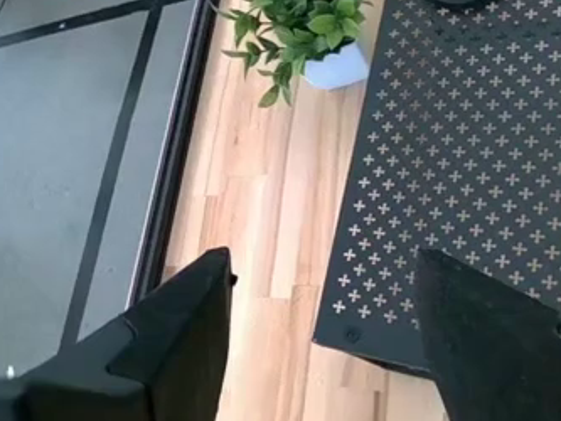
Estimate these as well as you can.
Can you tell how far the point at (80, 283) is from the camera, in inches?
70.9 in
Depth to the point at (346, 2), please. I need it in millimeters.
450 mm
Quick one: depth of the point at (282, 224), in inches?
20.7 in
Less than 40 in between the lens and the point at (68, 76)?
no
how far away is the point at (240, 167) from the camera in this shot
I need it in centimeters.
57.1 cm
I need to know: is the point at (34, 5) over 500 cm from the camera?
no
